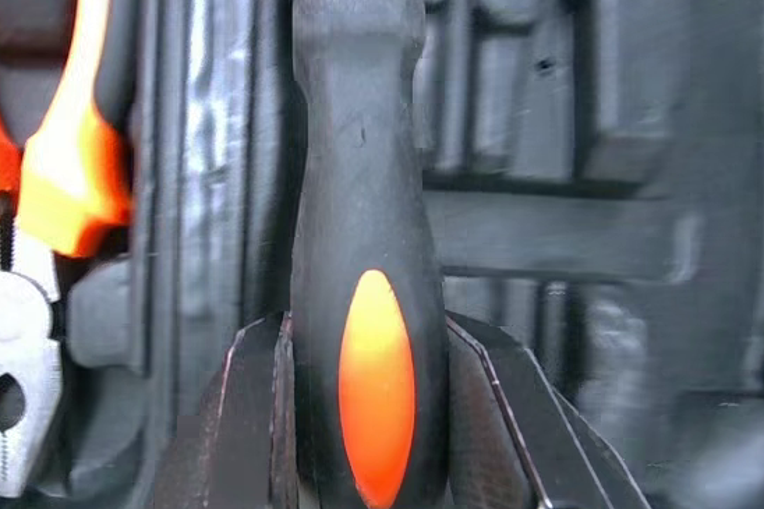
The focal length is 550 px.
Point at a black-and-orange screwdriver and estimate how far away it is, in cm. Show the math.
Location: (361, 248)
Edge pixels: (290, 282), (439, 274)
Size in pixels = sqrt((439 - 290)**2 + (282 - 274)**2) = 149 px
Physical size ~ 2.3 cm
Depth = focal length * physical size / size in pixels = 550 * 2.3 / 149 = 8.5 cm
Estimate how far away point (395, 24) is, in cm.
8.3
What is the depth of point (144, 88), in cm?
10.2
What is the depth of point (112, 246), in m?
0.114
